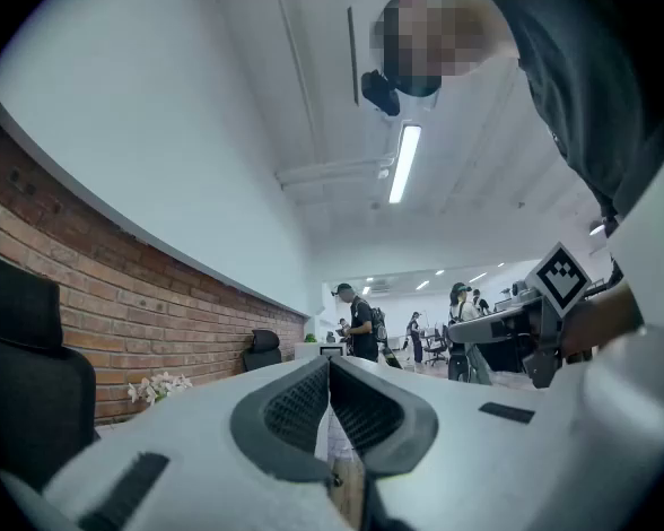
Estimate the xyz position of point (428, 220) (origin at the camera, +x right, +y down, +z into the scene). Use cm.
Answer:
(208.9, -97.6, 338.5)

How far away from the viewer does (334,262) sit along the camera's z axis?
3363 mm

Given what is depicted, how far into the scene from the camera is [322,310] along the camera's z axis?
3.101m

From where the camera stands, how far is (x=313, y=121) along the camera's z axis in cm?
155.4

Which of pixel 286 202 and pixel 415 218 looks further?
pixel 415 218

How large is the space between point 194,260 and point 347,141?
2.065 m

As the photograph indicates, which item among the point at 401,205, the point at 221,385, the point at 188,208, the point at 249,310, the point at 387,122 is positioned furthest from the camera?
the point at 401,205

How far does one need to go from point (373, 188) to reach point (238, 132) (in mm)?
1998

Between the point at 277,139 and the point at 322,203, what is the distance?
126.4 centimetres

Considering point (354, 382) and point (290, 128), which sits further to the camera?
point (290, 128)

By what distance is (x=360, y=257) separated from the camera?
10.919ft

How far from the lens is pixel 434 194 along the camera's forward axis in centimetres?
278.5

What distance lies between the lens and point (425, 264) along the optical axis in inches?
122.62

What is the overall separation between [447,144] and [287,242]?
258.5 centimetres

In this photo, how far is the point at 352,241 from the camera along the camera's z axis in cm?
346.0

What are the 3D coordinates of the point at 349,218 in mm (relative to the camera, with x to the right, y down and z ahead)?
(344, -920, 3275)

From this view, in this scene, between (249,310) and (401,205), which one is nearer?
(249,310)

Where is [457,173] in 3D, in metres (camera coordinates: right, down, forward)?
(2.088, -1.539, 2.291)

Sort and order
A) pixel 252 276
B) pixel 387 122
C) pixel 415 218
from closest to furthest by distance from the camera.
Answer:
pixel 252 276 → pixel 387 122 → pixel 415 218

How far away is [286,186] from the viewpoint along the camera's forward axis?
1.997 meters

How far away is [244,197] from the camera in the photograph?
1.121 metres

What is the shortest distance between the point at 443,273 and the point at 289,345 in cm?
439.7

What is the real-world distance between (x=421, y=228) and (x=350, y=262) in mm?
1689
